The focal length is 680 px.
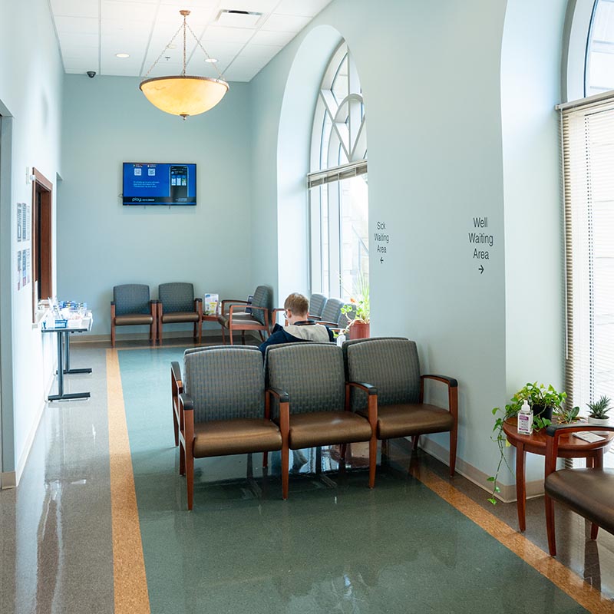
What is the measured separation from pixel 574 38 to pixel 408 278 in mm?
2026

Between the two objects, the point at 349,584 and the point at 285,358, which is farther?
the point at 285,358

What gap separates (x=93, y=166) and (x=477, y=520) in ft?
27.9

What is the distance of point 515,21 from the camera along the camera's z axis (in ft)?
13.2

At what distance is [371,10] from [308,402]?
3.47m

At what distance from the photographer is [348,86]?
7.81 meters

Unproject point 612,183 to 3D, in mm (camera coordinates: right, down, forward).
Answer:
(1769, -719, 3928)

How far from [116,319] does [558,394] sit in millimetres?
7290

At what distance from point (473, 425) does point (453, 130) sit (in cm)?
200

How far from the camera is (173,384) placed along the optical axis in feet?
16.9

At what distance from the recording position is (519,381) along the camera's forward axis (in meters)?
4.16

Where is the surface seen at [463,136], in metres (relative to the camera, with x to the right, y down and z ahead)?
(1.04, -1.13, 4.50)

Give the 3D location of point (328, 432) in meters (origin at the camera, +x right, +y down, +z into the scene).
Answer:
(0.13, 0.77, 4.18)

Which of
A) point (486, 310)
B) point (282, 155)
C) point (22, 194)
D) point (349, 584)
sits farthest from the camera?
point (282, 155)

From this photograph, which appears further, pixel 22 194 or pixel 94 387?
pixel 94 387

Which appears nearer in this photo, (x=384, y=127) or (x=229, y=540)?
(x=229, y=540)

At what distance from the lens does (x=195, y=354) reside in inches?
174

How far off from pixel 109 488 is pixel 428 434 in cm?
226

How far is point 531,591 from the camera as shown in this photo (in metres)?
3.08

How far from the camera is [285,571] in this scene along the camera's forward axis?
3.27m

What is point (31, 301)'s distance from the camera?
573 centimetres

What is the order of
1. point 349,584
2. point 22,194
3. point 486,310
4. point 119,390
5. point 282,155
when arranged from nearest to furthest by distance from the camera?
point 349,584 < point 486,310 < point 22,194 < point 119,390 < point 282,155

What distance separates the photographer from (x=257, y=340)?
34.7 feet
